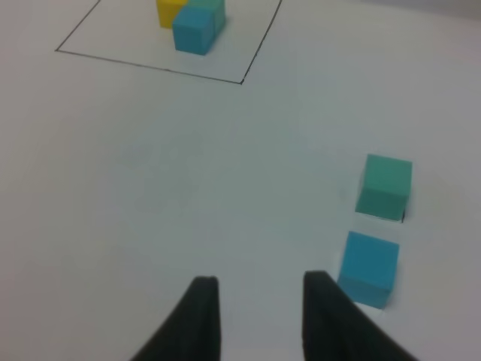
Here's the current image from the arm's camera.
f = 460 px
left/right shift for the sky-blue cube near x=368, y=268 (cm; positive means right):
+9.6
the sky-blue cube near x=368, y=268 forward separation from the jaw tips along the approach axis (cm):
18.4
range to the teal-green cube near x=385, y=186 from gripper tips (cm):
29.1
